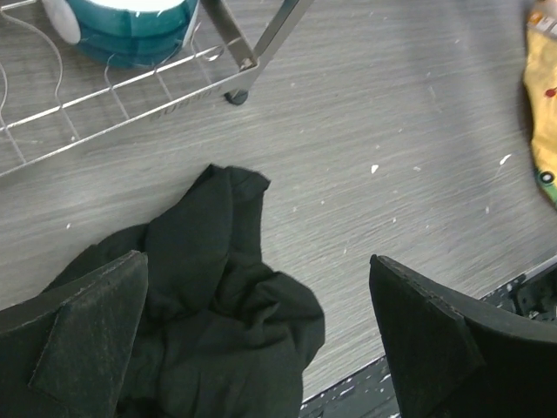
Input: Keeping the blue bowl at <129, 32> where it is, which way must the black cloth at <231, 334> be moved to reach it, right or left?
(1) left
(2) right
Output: (1)
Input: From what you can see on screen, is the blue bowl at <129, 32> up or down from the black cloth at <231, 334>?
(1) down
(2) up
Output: (2)
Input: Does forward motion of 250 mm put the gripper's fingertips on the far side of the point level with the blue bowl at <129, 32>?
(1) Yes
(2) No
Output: (1)
